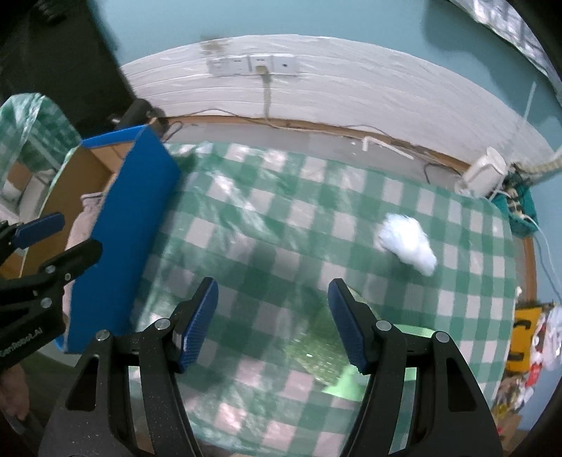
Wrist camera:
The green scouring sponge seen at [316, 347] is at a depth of 22.2 centimetres.
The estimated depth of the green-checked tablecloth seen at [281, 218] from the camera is 28.5 centimetres.
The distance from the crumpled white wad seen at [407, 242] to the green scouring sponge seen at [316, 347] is 16.4 centimetres.
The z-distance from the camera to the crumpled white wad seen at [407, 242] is 22.1 centimetres.
